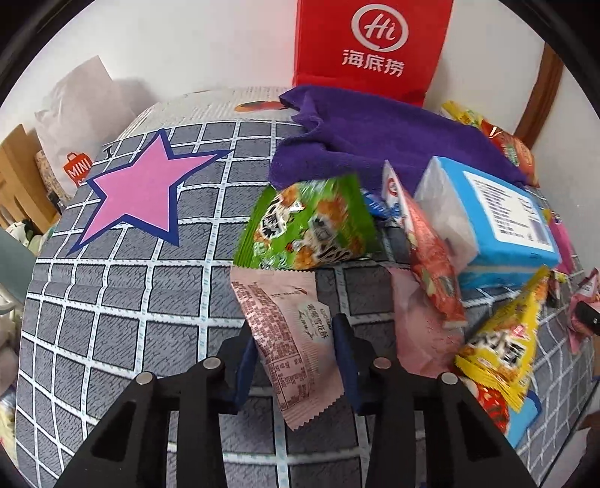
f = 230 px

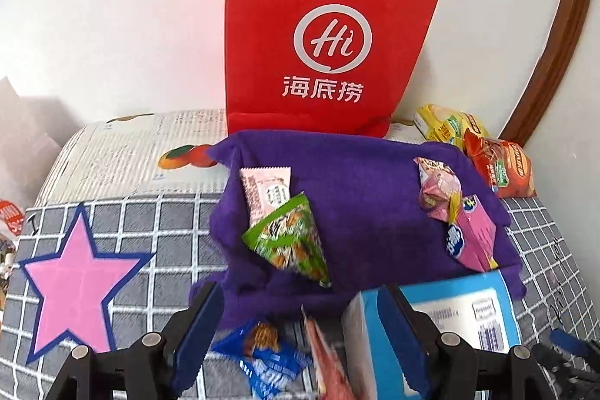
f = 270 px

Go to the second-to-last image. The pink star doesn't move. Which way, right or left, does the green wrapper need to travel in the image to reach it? left
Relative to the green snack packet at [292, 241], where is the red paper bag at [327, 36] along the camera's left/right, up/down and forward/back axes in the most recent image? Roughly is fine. right by 3 cm / up by 20 cm / forward by 2 cm
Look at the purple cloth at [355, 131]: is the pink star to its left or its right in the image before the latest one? left
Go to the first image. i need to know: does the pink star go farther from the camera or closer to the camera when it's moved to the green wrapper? closer
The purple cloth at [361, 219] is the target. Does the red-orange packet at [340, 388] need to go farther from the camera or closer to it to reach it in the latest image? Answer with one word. farther
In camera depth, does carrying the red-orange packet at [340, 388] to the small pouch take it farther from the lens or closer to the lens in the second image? farther
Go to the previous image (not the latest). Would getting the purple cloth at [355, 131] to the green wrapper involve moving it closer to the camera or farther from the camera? closer
